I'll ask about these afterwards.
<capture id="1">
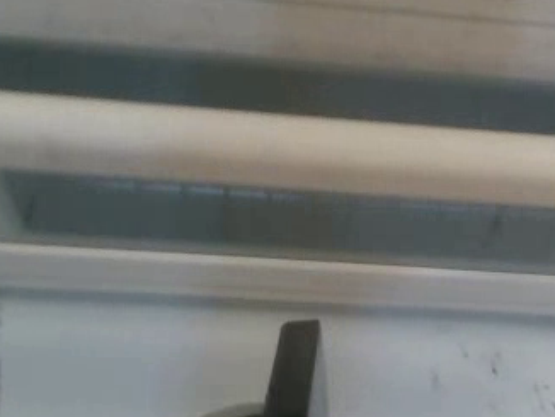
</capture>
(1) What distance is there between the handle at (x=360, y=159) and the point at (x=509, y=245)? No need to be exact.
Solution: 23 cm
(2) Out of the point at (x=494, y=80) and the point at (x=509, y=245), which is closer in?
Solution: the point at (x=494, y=80)
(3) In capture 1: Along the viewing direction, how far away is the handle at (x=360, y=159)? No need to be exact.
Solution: 29 cm
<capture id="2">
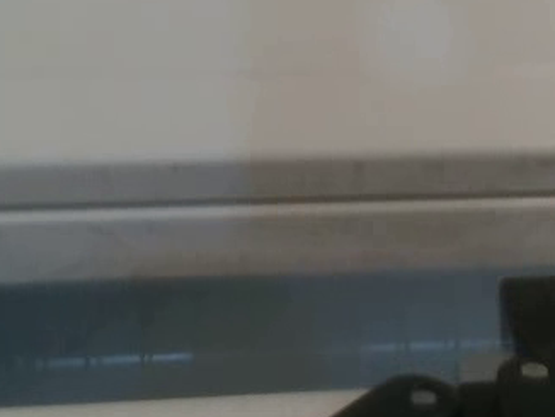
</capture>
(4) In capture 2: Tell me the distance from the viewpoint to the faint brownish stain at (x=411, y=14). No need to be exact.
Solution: 22 cm
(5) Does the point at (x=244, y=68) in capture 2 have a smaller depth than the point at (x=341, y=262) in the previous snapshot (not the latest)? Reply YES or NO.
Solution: YES
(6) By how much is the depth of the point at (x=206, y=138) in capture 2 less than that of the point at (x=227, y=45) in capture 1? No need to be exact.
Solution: 12 cm
